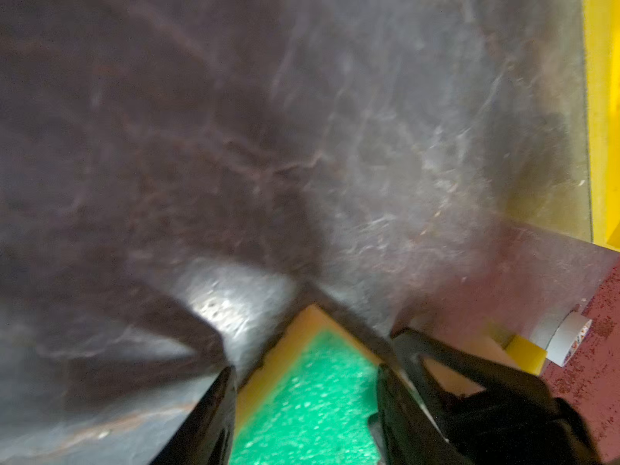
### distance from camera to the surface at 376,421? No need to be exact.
About 5 inches.

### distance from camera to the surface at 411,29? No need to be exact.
About 4 inches.

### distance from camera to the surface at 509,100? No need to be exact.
About 6 inches.

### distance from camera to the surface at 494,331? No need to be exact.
About 11 inches.

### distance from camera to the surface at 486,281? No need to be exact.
About 8 inches.

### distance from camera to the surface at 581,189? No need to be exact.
About 10 inches.

